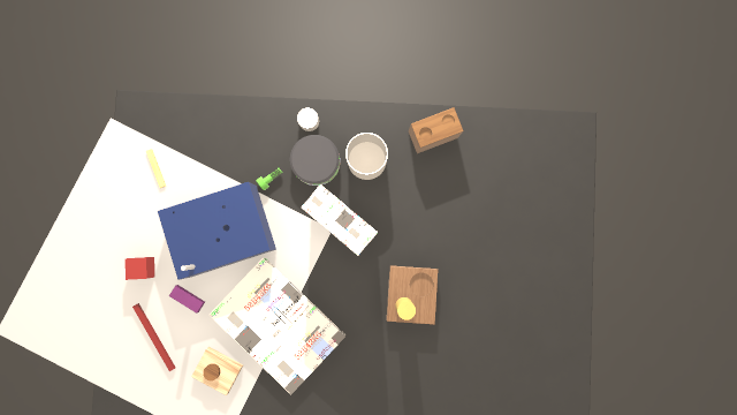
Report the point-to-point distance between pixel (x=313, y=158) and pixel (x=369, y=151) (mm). 100 mm
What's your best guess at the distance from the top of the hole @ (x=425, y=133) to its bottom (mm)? 5 mm
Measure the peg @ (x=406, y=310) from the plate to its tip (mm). 64 mm
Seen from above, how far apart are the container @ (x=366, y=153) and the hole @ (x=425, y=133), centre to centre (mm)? 104 mm
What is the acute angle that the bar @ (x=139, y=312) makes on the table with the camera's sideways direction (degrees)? 59°
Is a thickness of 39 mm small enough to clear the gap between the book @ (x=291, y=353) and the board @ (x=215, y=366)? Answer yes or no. no
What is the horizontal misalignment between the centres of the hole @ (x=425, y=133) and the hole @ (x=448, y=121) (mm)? 43 mm
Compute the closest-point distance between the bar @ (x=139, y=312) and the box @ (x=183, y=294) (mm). 55 mm
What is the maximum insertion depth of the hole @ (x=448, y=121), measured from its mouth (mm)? 3 mm
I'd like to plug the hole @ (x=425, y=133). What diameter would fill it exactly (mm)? 21 mm
